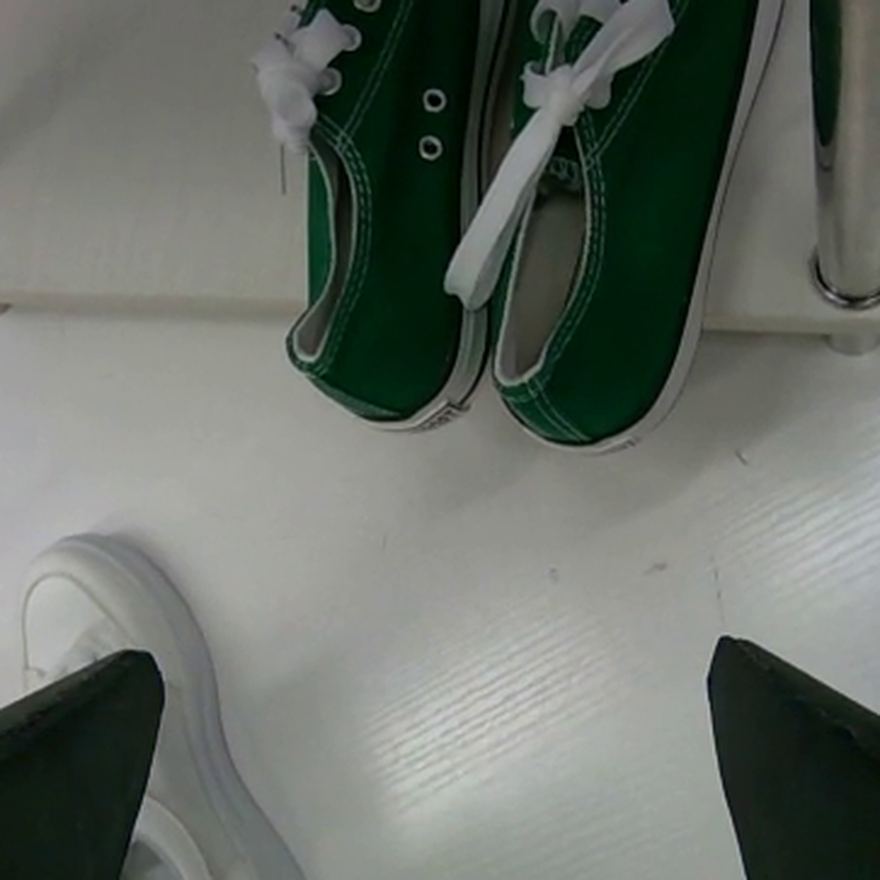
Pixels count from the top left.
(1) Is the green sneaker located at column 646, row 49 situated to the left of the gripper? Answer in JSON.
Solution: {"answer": false}
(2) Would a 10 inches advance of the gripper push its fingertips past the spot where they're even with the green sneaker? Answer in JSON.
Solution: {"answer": true}
